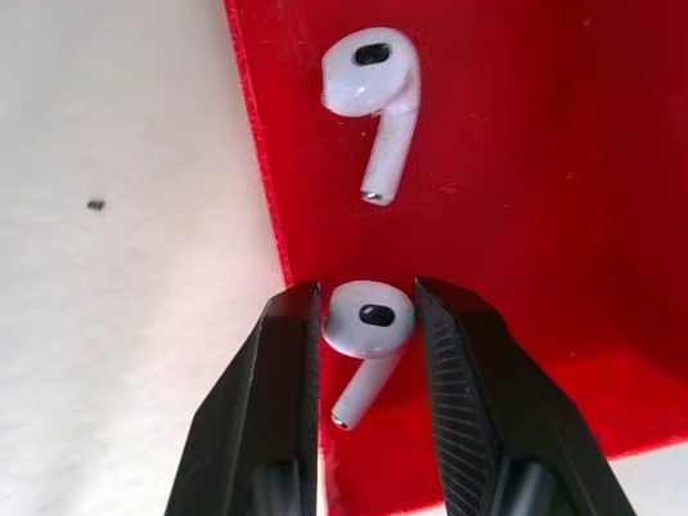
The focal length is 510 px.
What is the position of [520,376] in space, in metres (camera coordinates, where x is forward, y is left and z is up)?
(0.067, -0.023, -0.016)

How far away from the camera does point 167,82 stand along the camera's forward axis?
108 millimetres

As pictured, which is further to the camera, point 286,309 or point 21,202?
point 21,202

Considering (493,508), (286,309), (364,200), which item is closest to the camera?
(493,508)

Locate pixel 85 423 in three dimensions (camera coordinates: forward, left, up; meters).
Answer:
(0.120, 0.062, -0.040)

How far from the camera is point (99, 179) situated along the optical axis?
0.367 feet

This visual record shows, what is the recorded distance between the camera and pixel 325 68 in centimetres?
9.9

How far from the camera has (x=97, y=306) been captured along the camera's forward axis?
116 millimetres

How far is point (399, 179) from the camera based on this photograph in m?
0.106

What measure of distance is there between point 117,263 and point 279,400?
6.9 centimetres

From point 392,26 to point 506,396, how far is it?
77 millimetres

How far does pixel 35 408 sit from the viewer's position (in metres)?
0.119

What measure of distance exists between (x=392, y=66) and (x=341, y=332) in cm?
5.1

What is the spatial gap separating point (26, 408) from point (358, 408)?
0.259ft

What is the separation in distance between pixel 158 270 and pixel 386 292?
2.11 inches

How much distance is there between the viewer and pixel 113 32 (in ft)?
0.350

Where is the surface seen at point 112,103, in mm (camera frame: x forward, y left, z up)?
(109, 50, 34)

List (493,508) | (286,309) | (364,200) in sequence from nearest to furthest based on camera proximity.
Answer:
1. (493,508)
2. (286,309)
3. (364,200)

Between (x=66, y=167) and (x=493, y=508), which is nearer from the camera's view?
(x=493, y=508)

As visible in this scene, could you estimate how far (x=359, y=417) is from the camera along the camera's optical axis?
106mm

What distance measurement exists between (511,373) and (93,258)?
0.093 metres

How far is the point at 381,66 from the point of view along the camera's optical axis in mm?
94
